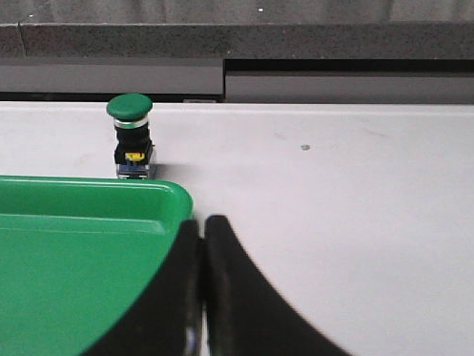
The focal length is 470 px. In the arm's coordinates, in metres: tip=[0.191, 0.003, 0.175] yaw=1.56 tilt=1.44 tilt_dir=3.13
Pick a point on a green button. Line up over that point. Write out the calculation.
Green button: pixel (129, 107)
Going straight down, the gripper lands: below the image
Offset right in the image ≈ -0.065 m
Offset up in the image ≈ 0.260 m
Image right, in the arm's axes = (cos(yaw), sin(yaw)) = (cos(1.56), sin(1.56)) = (0.011, 1.000)
Image up, in the arm's axes = (-sin(yaw), cos(yaw)) = (-1.000, 0.011)
Move = offset right × image right + offset up × image up = -0.065 × (0.011, 1.000) + 0.260 × (-1.000, 0.011) = (-0.261, -0.062) m
New position = tip + move = (0.191, 0.003) + (-0.261, -0.062) = (-0.070, -0.059) m
Length of the move = √((-0.261)² + (-0.062)²) = 0.268 m
Lined up before the move (within 0.02 m)? 0.268 ≥ 0.02, so no
